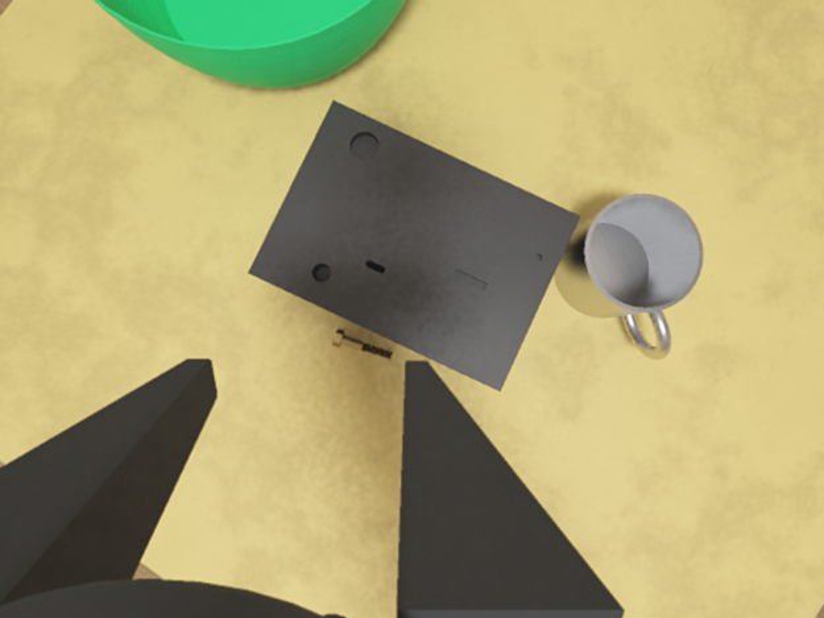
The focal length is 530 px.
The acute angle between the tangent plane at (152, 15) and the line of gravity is 24°.
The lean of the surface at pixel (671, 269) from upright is 0°.
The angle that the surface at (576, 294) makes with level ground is 90°.
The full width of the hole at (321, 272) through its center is 1.3cm.
